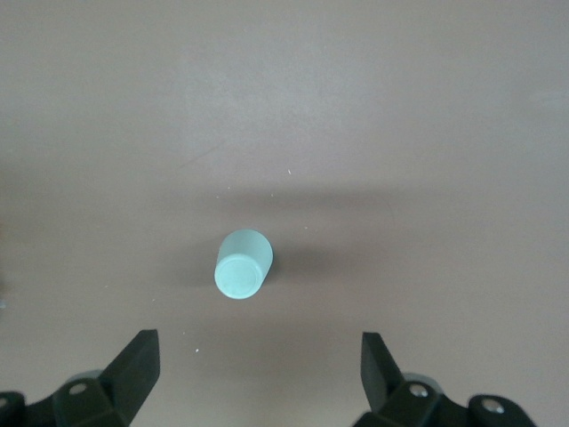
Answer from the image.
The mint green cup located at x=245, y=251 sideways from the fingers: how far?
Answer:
Left: 3.6 cm.
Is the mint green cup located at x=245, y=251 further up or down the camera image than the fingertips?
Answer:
Up.
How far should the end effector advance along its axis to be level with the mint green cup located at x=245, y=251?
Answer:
Approximately 24.7 cm.
